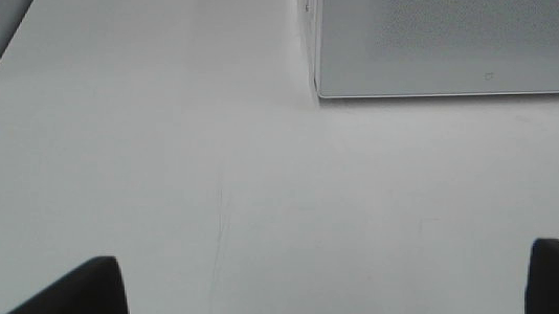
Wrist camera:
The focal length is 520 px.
Can you confirm the jaws are lined up with the microwave seen at (421, 13) to within 4 centimetres? Reply YES or NO.
Answer: NO
What depth does the camera see the microwave seen at (421, 13) at in cm?
Answer: 46.2 centimetres
